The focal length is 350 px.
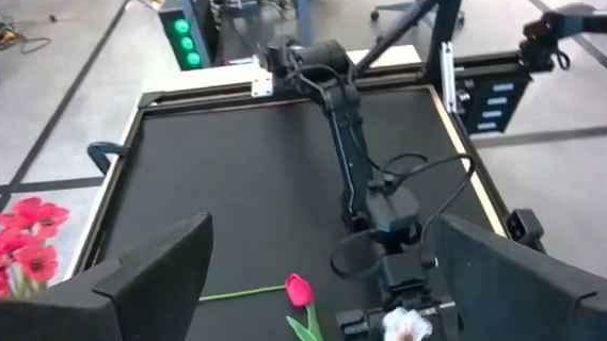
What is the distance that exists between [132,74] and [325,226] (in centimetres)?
253.1

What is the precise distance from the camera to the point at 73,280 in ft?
0.21

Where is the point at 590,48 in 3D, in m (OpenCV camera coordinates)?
(1.895, -0.808, 2.309)

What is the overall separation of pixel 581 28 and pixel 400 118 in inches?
15.37

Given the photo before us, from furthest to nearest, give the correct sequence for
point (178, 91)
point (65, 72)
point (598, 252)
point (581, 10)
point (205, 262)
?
point (65, 72), point (598, 252), point (178, 91), point (581, 10), point (205, 262)

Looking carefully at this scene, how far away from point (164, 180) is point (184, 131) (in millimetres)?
149

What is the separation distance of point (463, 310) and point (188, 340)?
51.8 centimetres

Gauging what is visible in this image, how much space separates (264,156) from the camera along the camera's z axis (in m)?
0.74

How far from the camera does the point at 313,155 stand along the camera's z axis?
730mm

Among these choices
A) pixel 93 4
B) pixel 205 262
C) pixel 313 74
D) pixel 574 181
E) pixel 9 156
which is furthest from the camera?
pixel 93 4

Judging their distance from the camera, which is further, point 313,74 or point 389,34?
point 389,34

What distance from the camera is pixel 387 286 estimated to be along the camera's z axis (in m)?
0.41

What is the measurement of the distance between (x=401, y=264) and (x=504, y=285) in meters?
0.36

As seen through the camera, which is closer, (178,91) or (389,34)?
(389,34)

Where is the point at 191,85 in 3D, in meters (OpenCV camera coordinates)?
(-0.302, -0.228, 0.921)

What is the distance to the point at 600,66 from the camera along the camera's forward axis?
2.18 metres

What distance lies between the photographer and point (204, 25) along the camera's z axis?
2069mm

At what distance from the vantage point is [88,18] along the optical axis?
3.31 metres

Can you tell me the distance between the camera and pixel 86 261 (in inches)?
23.63

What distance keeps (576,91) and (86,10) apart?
4.23 metres

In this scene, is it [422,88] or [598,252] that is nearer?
[422,88]

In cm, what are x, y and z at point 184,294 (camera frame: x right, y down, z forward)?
(-2.9, 3.1, 8.4)

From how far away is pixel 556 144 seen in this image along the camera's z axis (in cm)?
181.5
